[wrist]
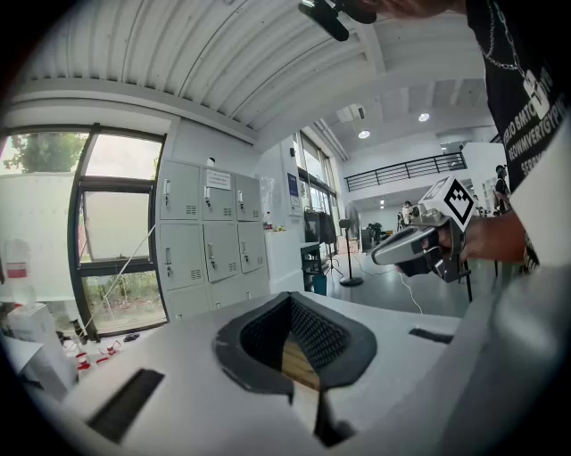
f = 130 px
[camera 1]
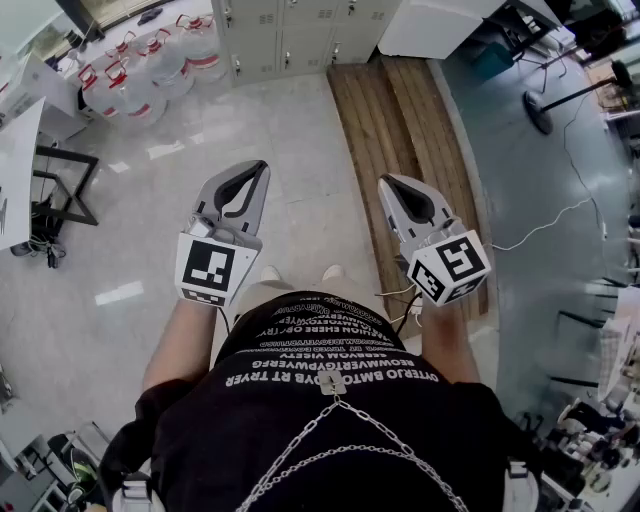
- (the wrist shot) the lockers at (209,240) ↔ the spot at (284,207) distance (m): 1.58
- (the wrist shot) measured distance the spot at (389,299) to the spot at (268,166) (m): 2.67
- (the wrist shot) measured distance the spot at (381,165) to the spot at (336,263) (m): 5.08
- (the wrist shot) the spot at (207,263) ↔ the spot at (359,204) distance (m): 7.05
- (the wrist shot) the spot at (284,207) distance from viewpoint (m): 2.34
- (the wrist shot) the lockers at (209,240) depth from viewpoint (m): 0.92
